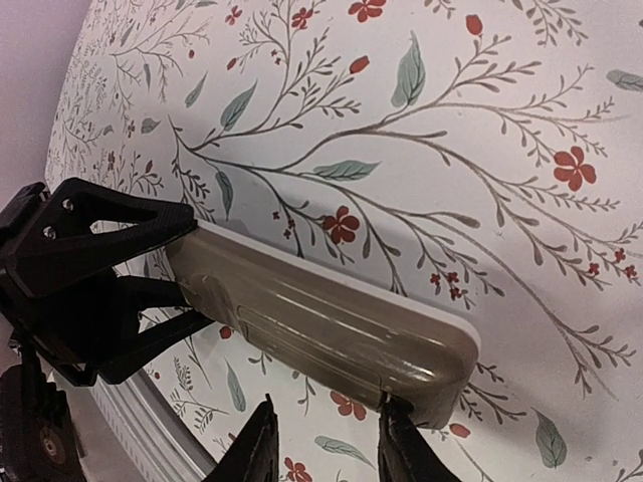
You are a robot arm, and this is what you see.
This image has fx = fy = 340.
Please report the up or down distance, in the wrist camera image, between the gripper's pointing line and the flower-printed cloth seen at (436, 150).
Options: 0.067 m down | 0.067 m up
0.067 m up

How far forward, along the gripper's axis, is the flower-printed cloth seen at (436, 150) from the tips of the jaws?
Options: 0.104 m | 0.052 m
0.052 m

How far do the fingertips need to slide left or right to match up with the flower-printed cloth seen at (436, 150)?
Options: 0.038 m left | 0.038 m right
0.038 m right

